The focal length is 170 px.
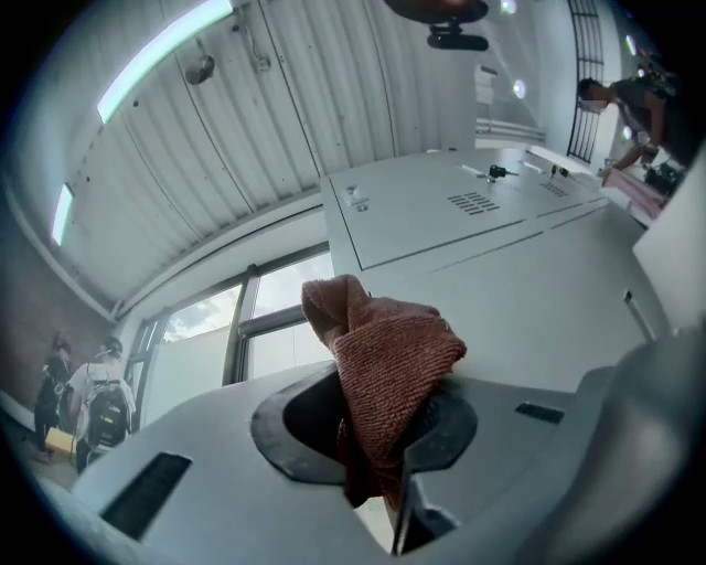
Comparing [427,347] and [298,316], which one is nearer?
[427,347]

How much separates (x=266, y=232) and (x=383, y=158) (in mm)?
1250

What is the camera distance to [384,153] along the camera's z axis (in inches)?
50.68

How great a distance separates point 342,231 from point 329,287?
0.195 metres

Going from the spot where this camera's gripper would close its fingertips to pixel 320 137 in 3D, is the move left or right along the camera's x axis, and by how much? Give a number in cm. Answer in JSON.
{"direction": "left", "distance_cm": 28.3}

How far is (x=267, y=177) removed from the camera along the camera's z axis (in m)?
1.206

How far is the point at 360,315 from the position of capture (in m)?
0.089

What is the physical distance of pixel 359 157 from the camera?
1.281m

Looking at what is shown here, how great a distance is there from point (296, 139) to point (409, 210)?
1.399 meters

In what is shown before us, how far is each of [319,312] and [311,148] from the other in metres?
1.564

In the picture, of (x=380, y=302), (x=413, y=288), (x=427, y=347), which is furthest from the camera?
(x=413, y=288)

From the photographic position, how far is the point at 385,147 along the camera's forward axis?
124.3 centimetres

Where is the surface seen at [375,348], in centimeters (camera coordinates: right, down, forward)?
(1.0, 3.1, 7.4)

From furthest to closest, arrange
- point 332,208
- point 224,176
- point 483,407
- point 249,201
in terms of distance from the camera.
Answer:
point 249,201
point 224,176
point 332,208
point 483,407

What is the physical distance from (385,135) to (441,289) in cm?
163.1

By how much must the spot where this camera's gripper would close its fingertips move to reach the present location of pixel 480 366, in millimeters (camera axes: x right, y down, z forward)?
(98, 18, 1)

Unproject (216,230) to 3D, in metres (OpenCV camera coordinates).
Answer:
(-1.365, -0.512, 1.335)

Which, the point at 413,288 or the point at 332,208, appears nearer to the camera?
the point at 413,288

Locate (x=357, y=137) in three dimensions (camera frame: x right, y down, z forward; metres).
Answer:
(0.030, -1.218, 1.142)

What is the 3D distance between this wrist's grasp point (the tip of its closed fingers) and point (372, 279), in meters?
0.100

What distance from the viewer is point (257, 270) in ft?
4.939

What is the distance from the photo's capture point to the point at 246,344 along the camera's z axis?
1.099 m

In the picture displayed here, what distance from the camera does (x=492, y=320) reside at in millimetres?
130

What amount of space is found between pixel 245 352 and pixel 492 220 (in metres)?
1.485

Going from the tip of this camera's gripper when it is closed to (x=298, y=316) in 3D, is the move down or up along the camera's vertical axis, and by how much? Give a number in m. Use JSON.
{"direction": "down", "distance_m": 0.190}

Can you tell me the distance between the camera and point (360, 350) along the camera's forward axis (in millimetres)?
75

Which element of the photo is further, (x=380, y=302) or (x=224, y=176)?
(x=224, y=176)
